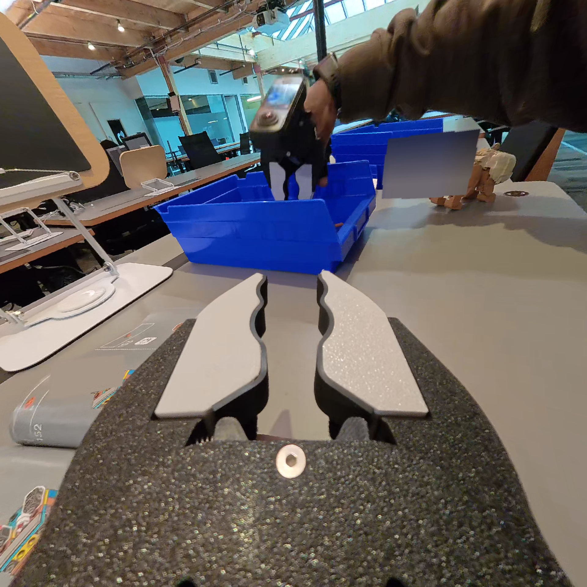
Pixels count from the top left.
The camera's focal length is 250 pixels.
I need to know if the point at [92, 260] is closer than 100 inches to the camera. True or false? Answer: true
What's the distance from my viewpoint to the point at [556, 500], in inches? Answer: approx. 5 inches
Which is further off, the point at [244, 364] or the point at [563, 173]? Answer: the point at [563, 173]
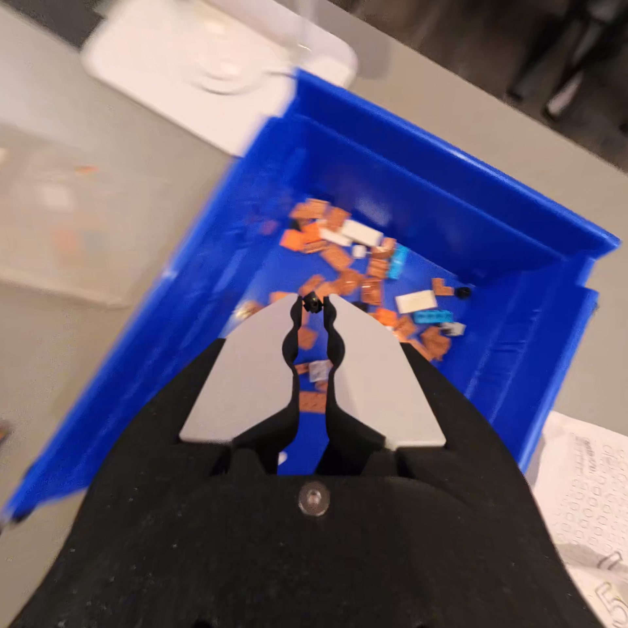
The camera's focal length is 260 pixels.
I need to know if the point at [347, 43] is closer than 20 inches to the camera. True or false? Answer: true
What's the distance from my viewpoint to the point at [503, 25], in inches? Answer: approx. 47 inches
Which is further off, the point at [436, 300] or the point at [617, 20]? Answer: the point at [617, 20]
